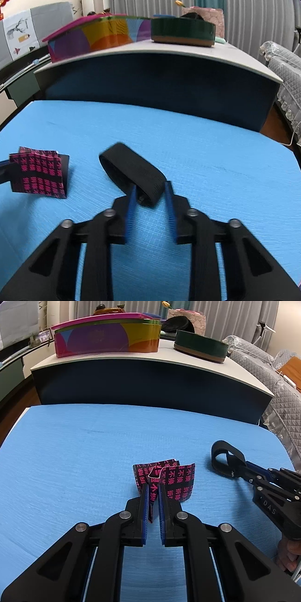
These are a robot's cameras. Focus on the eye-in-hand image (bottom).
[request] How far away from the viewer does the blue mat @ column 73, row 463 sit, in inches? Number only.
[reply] 7.3
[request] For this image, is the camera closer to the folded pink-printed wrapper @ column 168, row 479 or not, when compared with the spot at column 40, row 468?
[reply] Yep.
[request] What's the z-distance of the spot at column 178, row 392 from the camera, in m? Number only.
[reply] 0.261
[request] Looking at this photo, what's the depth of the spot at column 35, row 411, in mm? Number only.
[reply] 248
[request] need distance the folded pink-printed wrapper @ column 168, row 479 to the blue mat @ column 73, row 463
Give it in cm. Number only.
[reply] 13.7
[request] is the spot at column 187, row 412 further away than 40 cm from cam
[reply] Nope.
